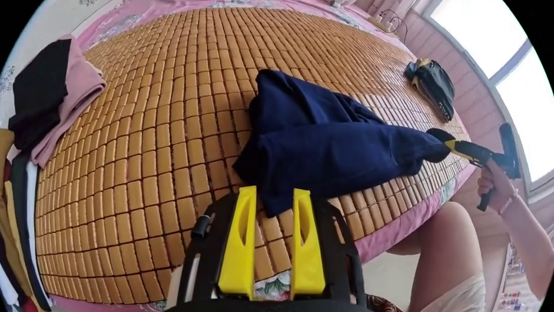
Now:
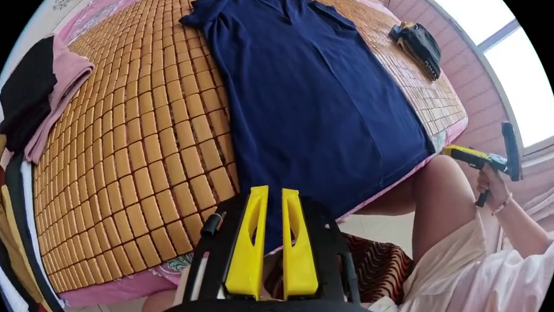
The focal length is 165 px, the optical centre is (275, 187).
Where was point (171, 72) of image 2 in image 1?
[176, 109]
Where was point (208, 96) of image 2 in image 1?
[210, 143]
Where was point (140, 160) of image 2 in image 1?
[137, 202]
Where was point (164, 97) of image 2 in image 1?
[167, 137]
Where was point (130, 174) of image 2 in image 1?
[127, 212]
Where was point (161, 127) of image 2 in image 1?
[161, 170]
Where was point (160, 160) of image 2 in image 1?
[156, 205]
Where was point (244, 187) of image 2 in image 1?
hidden
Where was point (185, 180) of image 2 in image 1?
[178, 231]
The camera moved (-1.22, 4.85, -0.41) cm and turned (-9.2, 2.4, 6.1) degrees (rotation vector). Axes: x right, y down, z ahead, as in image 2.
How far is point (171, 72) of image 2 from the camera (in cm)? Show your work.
In image 1: (176, 109)
Lens distortion: too large to triangulate
Depth by eye ≈ 20.9 cm
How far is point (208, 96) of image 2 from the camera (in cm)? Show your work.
In image 1: (210, 143)
Lens distortion: too large to triangulate
Depth by eye ≈ 21.8 cm
